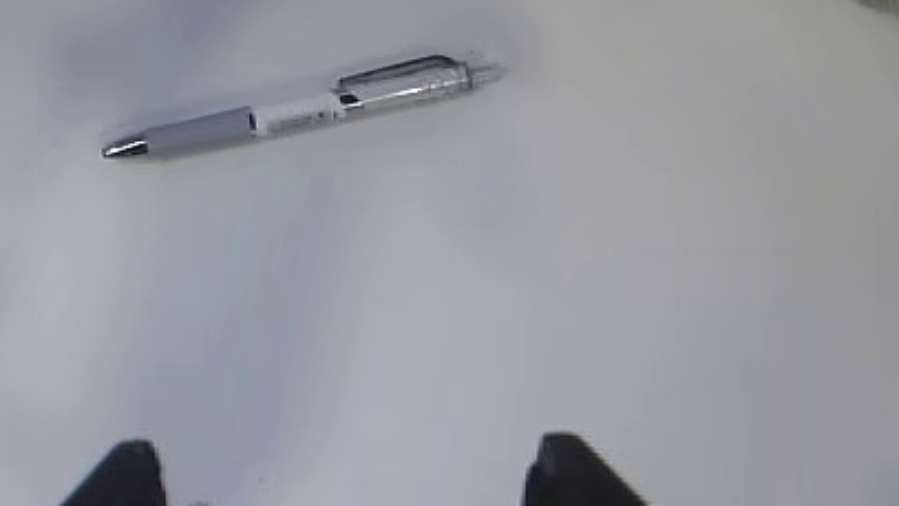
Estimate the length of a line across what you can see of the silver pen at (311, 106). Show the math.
Physical size ~ 14.9 cm
Opposite edges: (104, 155), (494, 64)
Size in the image = sqrt((494 - 104)**2 + (155 - 64)**2) = 400 px
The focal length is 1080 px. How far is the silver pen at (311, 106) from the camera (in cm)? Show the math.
Distance from the camera = focal length * physical size / size in the image = 1080 * 14.9 / 400 = 40.2 cm
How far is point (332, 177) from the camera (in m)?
0.402
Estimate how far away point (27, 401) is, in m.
0.384
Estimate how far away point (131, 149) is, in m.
0.389
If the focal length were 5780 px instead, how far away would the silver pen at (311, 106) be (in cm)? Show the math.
Distance from the camera = focal length * physical size / size in the image = 5780 * 14.9 / 400 = 215.3 cm
